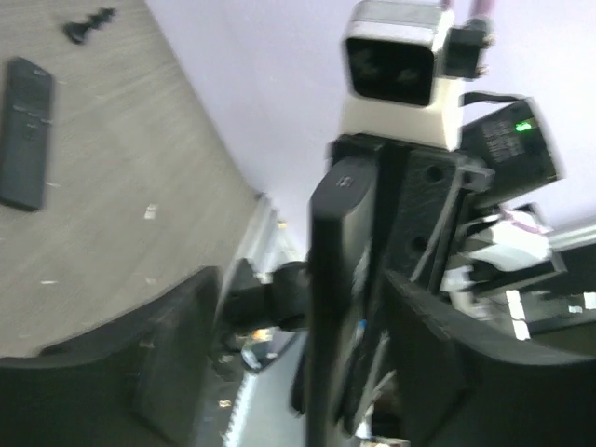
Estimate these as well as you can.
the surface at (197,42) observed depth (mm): 679
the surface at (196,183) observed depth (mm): 615
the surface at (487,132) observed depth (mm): 241
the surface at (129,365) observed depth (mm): 66
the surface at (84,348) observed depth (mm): 72
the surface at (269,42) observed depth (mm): 670
